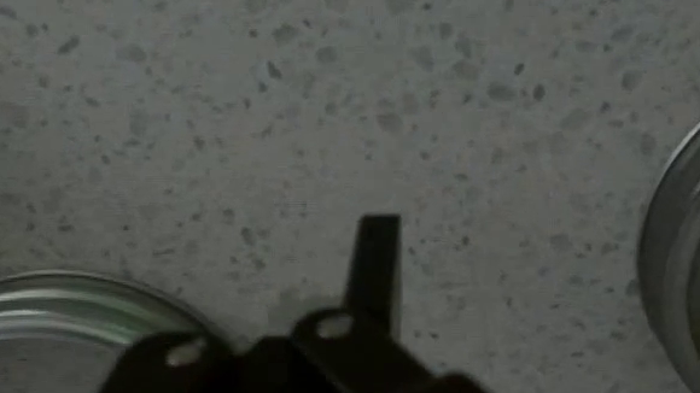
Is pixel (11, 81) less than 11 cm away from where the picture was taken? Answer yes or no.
no
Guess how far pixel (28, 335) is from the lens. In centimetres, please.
19.1 cm
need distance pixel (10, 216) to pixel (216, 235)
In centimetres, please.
4.4 cm
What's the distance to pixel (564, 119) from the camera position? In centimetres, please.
17.9 cm
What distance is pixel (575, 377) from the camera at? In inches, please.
8.1 in
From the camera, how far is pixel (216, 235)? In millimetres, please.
195 mm
